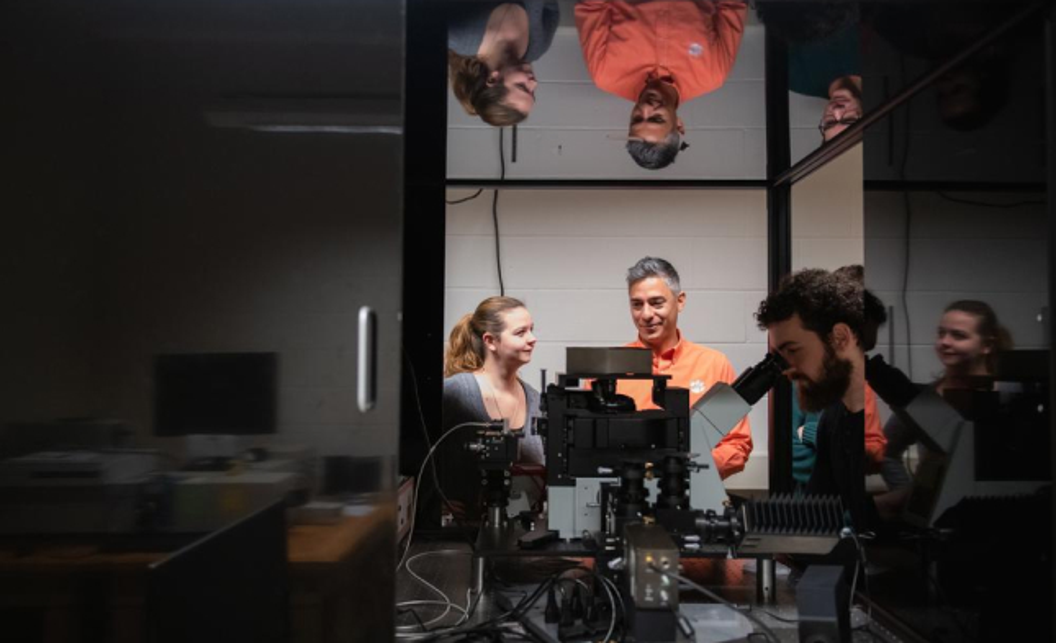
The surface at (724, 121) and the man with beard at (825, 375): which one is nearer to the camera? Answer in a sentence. The man with beard at (825, 375) is nearer the lens.
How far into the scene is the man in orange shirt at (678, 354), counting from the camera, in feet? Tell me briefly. 6.9 ft, roughly.
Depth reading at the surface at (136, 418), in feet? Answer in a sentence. The camera is 3.7 ft from the surface at (136, 418).
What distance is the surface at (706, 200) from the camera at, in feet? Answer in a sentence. That's 6.8 ft.
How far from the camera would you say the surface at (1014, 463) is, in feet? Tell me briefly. Looks like 3.9 ft.
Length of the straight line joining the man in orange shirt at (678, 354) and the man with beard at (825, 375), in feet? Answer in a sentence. It comes to 1.2 ft.
